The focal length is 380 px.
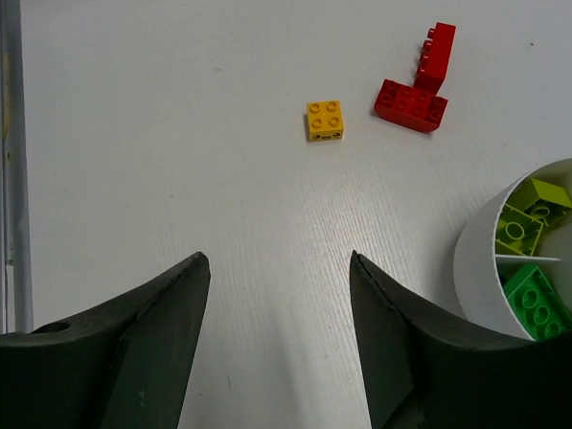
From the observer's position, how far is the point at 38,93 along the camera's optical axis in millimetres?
396

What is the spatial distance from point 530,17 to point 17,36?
1.841 ft

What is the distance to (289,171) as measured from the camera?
35.6cm

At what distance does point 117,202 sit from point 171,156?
6.7 cm

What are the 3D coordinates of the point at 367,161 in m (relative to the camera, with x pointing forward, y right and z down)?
(0.356, 0.077, -0.050)

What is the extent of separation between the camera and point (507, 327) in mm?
230

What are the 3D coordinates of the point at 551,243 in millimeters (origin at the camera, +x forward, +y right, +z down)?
(243, 177, 19)

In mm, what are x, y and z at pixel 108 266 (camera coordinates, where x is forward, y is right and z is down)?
(336, -158, 47)

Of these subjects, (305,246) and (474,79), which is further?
(474,79)

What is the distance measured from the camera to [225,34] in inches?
16.09

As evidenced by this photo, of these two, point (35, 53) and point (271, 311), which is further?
point (35, 53)

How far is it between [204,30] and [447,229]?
1.073ft

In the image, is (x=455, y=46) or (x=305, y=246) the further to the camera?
(x=455, y=46)

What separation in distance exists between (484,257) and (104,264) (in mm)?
308

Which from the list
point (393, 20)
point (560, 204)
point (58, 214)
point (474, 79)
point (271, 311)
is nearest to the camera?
point (560, 204)

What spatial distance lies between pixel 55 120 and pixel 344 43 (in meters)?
0.309

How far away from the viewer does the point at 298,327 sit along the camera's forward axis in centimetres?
31.3

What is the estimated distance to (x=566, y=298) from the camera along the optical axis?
0.233 meters

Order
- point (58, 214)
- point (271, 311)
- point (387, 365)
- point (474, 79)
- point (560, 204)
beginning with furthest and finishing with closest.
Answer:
1. point (474, 79)
2. point (58, 214)
3. point (271, 311)
4. point (560, 204)
5. point (387, 365)

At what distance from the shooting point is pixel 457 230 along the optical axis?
1.090ft

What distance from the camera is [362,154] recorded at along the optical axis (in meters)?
0.358

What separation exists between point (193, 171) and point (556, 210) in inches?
11.91

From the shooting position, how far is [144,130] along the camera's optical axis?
1.236ft
